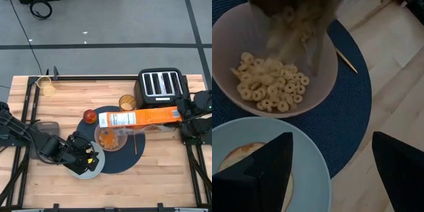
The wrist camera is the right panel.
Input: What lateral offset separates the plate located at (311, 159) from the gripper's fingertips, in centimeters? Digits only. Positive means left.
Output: 2.0
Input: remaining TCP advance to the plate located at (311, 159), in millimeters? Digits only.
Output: 137
